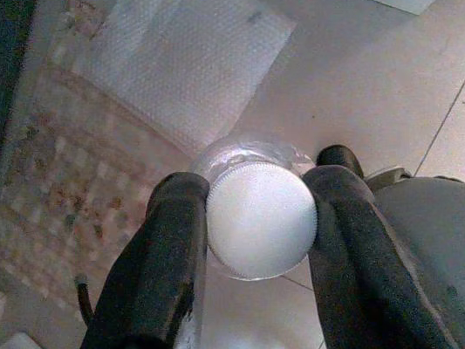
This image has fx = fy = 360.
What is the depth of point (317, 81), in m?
0.589
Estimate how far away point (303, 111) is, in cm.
60.2
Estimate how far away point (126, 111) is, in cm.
68.1
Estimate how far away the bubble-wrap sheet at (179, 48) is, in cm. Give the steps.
Actual size ~ 30.0 cm
Edge pixels: (114, 6), (252, 95)
Size in the image = sqrt((252 - 114)**2 + (95 - 6)**2) = 164 px
Distance = focal length * actual size / size in the image = 360 * 30.0 / 164 = 65.9 cm
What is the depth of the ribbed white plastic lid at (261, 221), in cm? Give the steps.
Actual size ~ 3.0 cm
Edge pixels: (261, 162), (261, 277)
Size in the image = 277 - 162 = 115 px
Distance = focal length * actual size / size in the image = 360 * 3.0 / 115 = 9.4 cm
